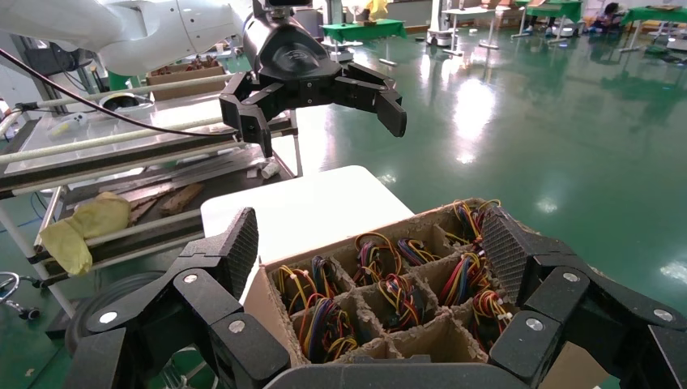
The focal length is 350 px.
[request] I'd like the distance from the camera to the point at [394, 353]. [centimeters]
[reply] The camera is 39.0 cm from the point at [394, 353].
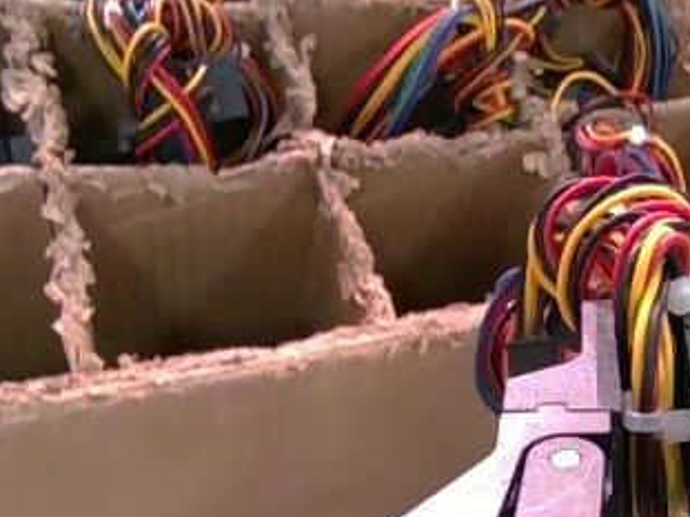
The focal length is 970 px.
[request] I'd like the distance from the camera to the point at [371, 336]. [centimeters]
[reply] The camera is 30.8 cm from the point at [371, 336].
